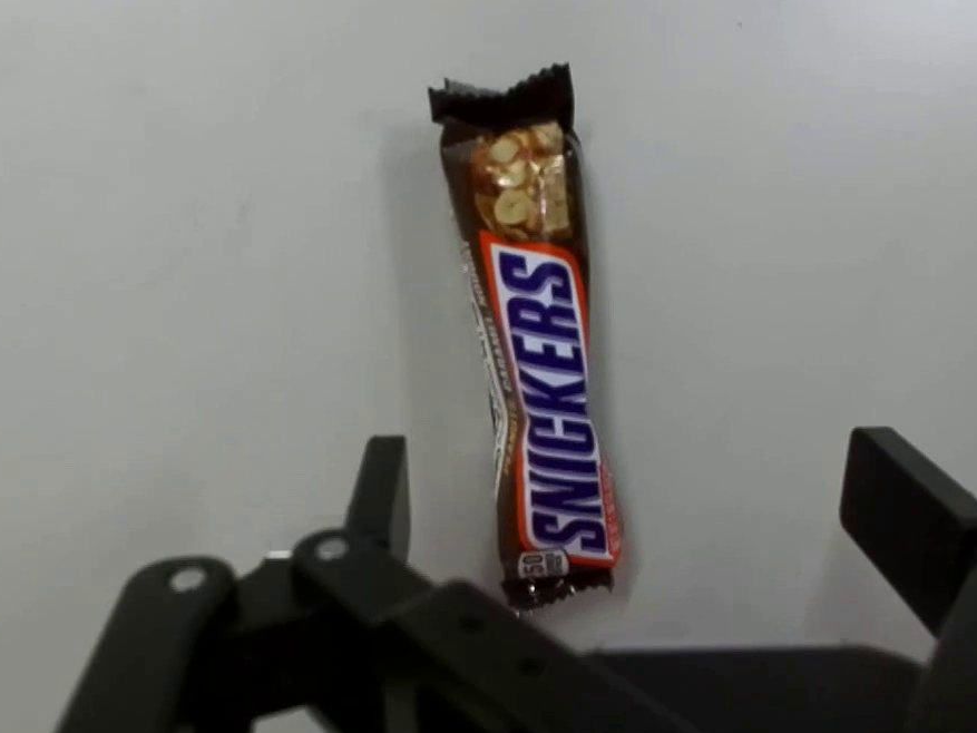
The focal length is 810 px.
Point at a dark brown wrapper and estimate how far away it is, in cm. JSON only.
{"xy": [507, 128], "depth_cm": 18.1}
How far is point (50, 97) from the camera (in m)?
0.186
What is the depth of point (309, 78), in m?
0.192
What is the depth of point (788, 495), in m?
0.231
